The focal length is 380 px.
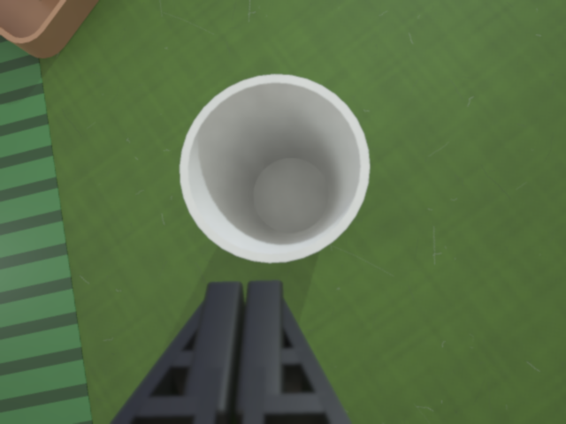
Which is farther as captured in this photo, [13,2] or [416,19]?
[13,2]

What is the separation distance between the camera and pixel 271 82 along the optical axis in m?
0.137

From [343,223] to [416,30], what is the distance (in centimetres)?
14.3

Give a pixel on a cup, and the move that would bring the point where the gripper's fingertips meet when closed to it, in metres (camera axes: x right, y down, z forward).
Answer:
[274, 168], offset (0.004, -0.045, 0.118)

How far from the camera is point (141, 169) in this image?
0.726 feet

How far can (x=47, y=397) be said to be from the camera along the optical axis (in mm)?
214

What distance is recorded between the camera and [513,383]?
19.0 cm

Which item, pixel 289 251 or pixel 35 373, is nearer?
pixel 289 251

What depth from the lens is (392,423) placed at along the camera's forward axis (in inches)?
7.64

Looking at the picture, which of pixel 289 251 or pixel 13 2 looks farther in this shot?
pixel 13 2

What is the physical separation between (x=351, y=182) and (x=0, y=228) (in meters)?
0.212

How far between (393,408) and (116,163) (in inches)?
7.96

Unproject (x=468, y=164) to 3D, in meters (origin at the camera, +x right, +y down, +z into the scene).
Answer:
(0.098, -0.025, 0.202)

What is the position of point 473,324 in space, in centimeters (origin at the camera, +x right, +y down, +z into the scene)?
(9.7, 5.7, 19.4)

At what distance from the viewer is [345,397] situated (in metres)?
0.198

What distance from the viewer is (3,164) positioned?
0.231 metres

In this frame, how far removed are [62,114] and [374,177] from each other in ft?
0.617

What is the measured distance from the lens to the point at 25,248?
0.735 ft
